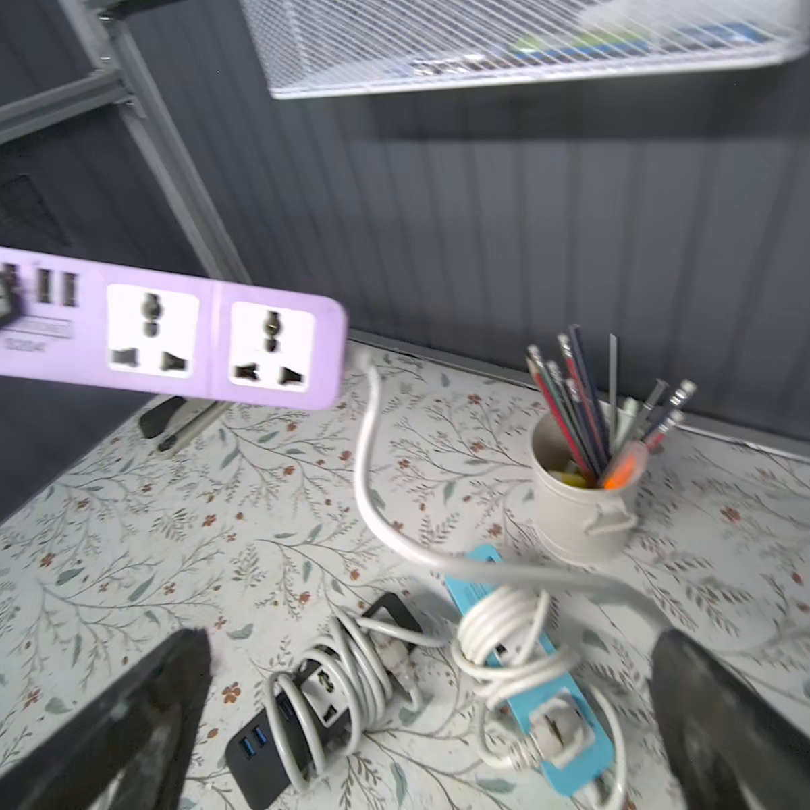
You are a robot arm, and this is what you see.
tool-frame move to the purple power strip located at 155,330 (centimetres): left by 11.9 / up by 2.6 / forward by 12.0
